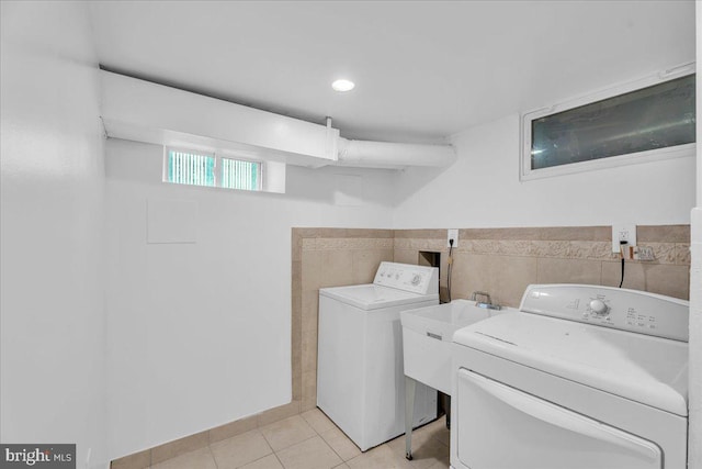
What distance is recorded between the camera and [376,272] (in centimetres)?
283

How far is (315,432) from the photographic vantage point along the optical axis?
2.20 meters

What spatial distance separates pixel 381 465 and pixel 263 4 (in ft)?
7.75

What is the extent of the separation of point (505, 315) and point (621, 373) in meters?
0.65

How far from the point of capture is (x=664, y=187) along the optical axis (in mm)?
1474

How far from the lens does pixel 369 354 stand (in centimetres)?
202

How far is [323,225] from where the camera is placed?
2561 mm

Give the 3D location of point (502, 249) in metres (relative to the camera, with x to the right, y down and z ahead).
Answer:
(1.00, 0.10, 2.08)

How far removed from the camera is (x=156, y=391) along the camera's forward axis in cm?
189

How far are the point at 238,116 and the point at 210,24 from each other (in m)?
0.58

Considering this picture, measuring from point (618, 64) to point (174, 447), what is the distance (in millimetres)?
3140

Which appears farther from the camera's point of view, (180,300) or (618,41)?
(180,300)

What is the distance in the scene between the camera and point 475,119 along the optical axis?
215 centimetres

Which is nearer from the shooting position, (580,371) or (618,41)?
(580,371)

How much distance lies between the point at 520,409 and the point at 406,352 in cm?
87

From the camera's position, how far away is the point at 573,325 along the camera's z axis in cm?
148

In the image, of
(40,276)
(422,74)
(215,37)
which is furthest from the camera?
(422,74)

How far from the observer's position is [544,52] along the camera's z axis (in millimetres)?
1358

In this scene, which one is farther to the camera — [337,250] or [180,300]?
[337,250]

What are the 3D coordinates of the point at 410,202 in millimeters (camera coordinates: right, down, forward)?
(526, -280, 2783)

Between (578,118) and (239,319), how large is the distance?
2.43 metres

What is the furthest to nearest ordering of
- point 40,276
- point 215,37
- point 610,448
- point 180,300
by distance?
point 180,300, point 215,37, point 610,448, point 40,276

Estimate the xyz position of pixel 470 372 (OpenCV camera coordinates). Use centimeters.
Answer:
(50, 58, 132)
